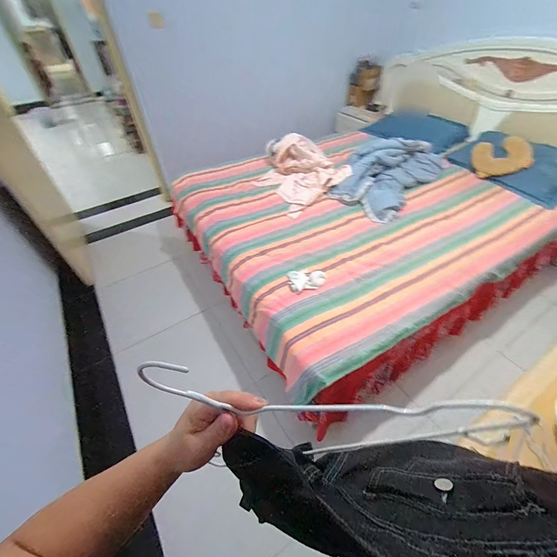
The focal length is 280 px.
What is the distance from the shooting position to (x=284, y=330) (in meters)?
1.11

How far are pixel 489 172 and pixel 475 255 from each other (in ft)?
3.04

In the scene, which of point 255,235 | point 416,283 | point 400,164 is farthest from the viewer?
point 400,164

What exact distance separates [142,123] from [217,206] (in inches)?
53.89

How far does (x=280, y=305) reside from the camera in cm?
117.1

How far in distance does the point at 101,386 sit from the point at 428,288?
1.64 metres

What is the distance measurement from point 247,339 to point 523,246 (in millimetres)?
1537

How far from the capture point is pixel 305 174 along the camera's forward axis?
1876mm

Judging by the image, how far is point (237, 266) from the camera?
4.508 ft

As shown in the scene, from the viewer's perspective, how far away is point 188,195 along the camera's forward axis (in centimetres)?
182.1

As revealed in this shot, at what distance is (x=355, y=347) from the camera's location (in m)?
1.04

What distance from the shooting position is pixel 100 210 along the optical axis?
2408mm

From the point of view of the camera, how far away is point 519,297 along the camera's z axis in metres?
1.87

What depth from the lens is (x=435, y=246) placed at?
4.661 ft

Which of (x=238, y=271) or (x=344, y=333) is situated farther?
(x=238, y=271)

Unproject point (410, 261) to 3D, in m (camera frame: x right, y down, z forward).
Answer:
(0.626, -0.080, 1.328)

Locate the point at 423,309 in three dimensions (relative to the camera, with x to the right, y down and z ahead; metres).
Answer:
(0.597, 0.129, 1.155)

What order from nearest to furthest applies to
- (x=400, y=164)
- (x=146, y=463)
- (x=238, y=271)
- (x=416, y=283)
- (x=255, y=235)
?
1. (x=146, y=463)
2. (x=416, y=283)
3. (x=238, y=271)
4. (x=255, y=235)
5. (x=400, y=164)

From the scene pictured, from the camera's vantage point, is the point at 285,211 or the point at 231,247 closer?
the point at 231,247

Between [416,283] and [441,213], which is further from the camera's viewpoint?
[441,213]

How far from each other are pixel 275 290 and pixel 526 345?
145.6 centimetres

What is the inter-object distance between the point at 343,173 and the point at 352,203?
0.884 feet

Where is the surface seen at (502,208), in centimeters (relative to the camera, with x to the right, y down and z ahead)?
(131.7, -41.1, 164.9)
